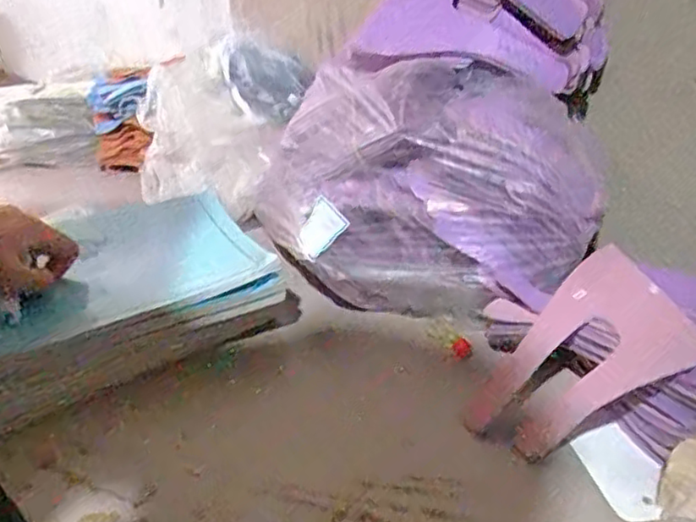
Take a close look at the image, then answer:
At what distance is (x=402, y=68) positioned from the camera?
1.880ft

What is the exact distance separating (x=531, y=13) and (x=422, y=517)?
453 millimetres

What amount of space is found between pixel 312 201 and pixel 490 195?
165 mm

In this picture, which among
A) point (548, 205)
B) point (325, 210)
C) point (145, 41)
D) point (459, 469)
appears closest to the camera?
point (459, 469)

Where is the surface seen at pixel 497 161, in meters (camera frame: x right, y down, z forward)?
(0.119, -0.080, 0.530)

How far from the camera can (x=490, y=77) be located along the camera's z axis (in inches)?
22.61

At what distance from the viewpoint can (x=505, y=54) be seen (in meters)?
0.578

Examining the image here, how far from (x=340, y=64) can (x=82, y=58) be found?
942mm

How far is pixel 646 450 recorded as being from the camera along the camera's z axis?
0.469 m

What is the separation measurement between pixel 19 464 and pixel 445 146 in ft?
1.247

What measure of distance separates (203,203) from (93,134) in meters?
0.415

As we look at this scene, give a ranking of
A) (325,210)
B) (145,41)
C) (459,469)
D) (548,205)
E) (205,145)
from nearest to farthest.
(459,469) < (548,205) < (325,210) < (205,145) < (145,41)

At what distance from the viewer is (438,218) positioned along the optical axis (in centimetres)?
56.0

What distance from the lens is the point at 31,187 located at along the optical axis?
99.5cm

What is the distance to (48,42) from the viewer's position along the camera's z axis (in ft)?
4.908

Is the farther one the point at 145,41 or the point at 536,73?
the point at 145,41

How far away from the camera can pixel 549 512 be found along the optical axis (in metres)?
0.429

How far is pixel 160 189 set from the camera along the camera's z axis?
0.818 metres

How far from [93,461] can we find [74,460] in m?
0.013

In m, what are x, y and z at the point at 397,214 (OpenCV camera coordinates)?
(0.042, -0.040, 0.575)

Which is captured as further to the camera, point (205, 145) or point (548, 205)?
point (205, 145)

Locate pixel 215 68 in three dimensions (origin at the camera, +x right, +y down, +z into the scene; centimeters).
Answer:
(-15.5, -22.6, 79.6)

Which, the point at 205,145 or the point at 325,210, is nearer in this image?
the point at 325,210
